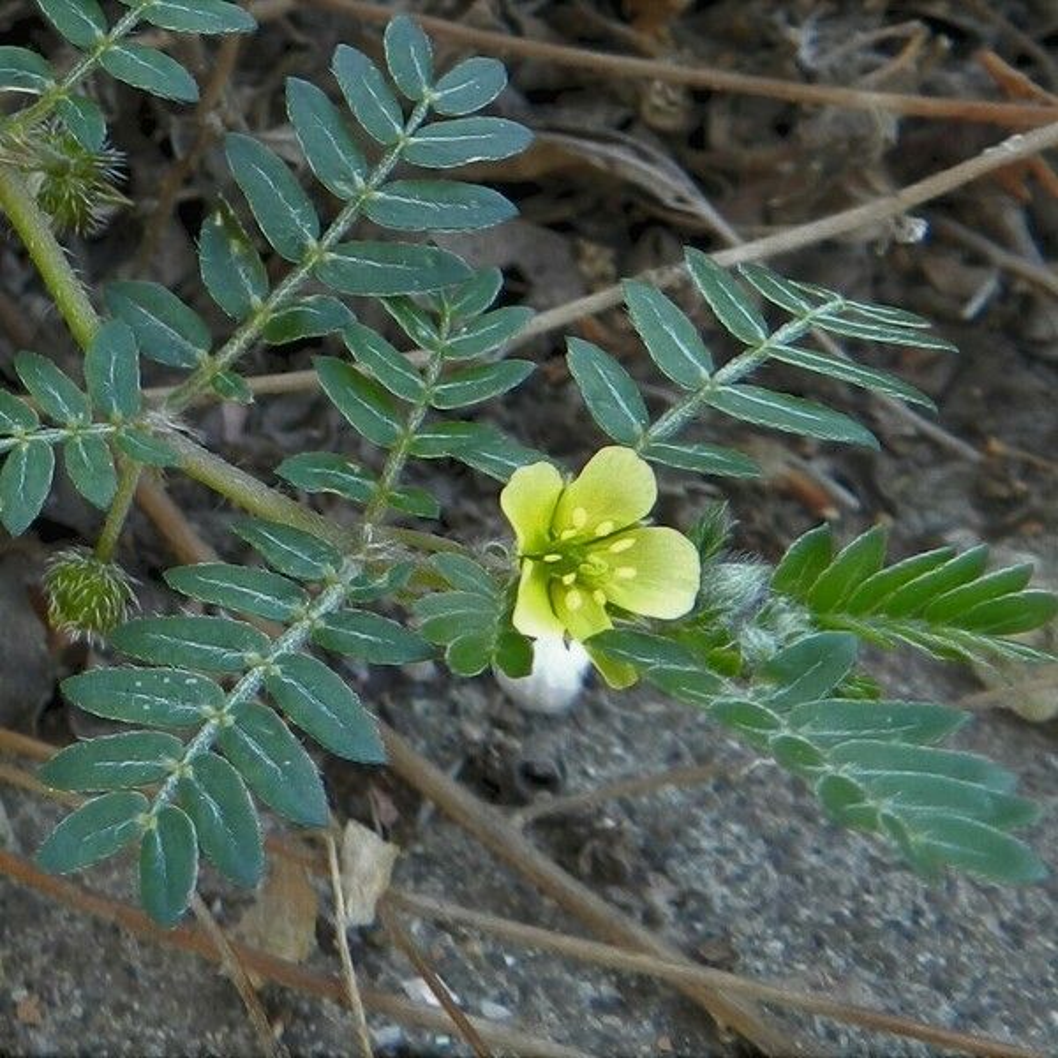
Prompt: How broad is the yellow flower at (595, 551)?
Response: 0.013 metres

